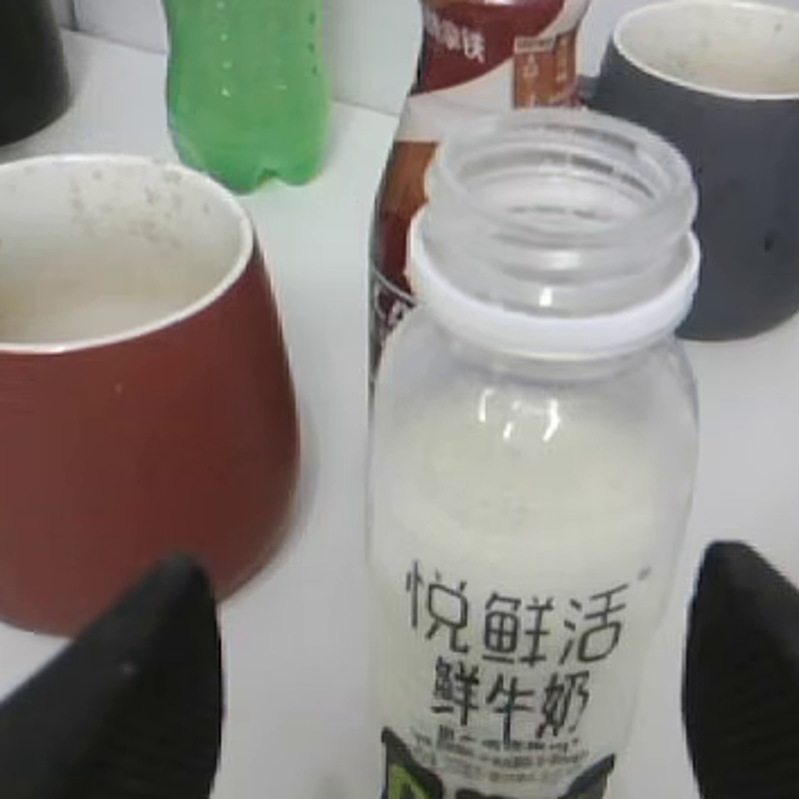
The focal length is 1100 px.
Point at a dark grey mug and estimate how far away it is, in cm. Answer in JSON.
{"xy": [739, 161], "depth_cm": 31.1}
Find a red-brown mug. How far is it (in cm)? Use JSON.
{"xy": [64, 393], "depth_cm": 20.7}
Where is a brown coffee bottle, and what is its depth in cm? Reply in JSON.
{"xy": [490, 68], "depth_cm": 22.8}
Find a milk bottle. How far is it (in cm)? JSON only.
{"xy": [533, 522], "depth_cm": 15.4}
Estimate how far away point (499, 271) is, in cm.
13.8
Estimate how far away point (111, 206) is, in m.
0.27
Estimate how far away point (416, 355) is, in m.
0.16
